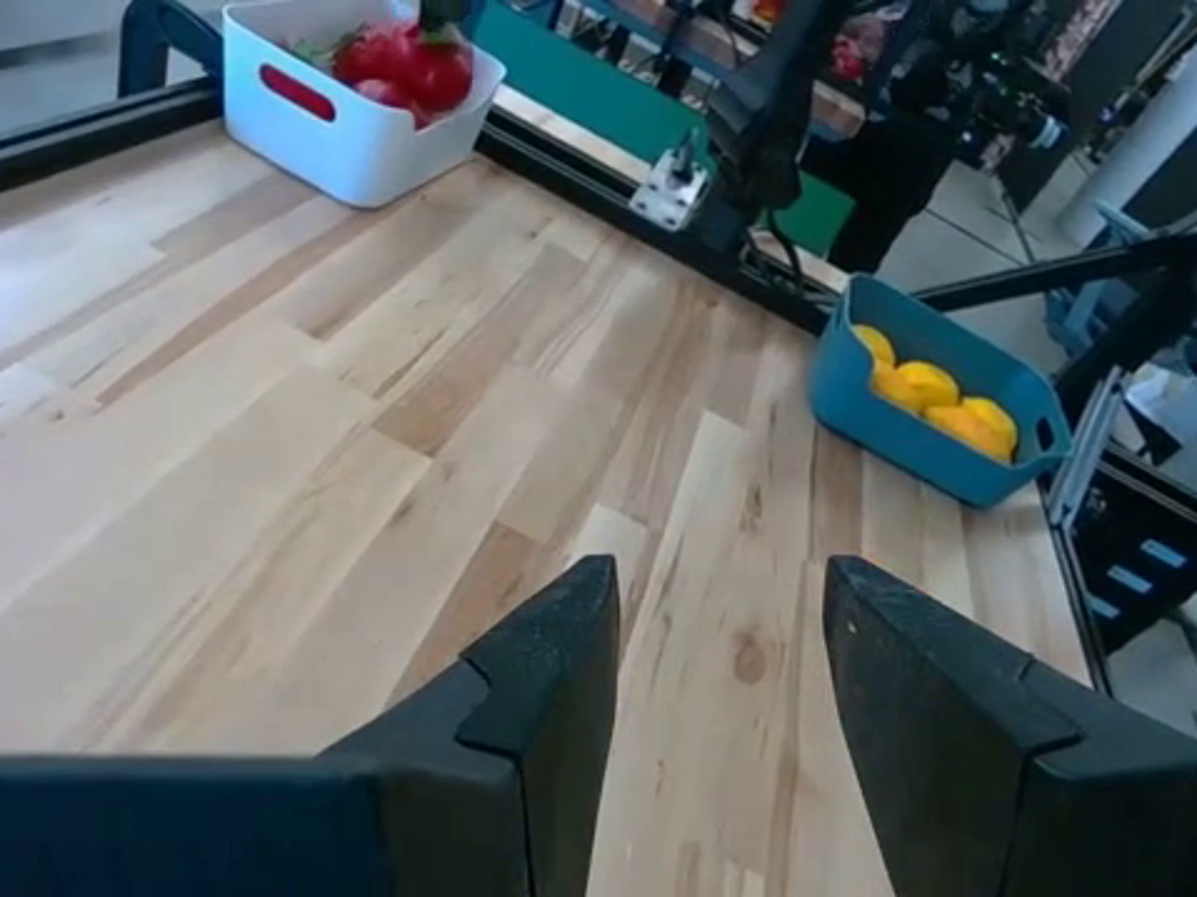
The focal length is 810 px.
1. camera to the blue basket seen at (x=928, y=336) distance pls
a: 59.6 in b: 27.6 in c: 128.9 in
b
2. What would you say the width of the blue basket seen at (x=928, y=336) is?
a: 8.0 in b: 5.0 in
a
